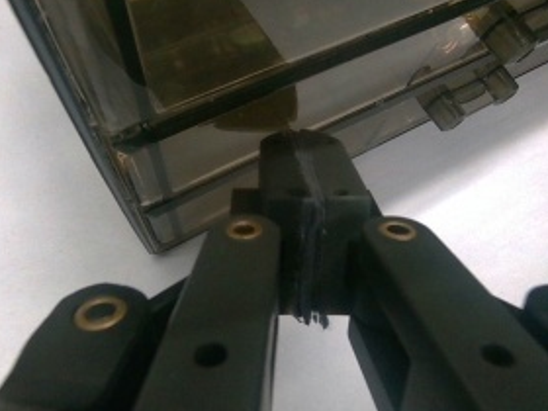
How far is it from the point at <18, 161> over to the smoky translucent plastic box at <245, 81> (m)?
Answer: 0.099m
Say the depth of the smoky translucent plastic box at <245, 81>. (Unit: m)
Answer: 0.074m
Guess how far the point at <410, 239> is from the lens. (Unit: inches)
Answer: 3.0in
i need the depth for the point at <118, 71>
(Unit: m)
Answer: 0.055m
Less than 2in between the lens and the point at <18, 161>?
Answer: no
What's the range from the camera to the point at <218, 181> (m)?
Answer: 0.098m
